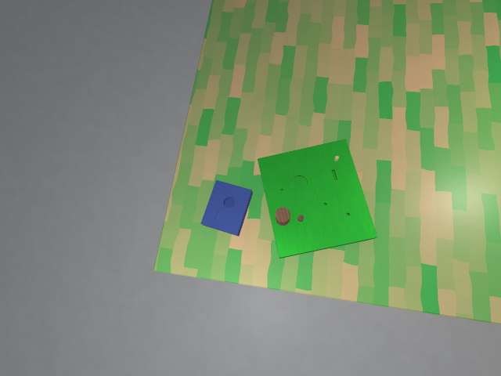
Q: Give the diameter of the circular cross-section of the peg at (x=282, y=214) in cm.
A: 3
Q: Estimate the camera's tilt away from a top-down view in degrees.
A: 17
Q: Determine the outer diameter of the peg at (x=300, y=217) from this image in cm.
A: 1
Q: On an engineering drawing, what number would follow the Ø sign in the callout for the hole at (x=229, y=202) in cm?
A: 2
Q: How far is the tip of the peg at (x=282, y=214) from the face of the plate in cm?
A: 4
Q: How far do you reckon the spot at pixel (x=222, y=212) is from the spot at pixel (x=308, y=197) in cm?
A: 17
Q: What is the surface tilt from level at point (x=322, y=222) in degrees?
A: 0
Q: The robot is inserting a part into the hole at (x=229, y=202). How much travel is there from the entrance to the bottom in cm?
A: 1
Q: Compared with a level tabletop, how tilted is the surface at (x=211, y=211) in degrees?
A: 0
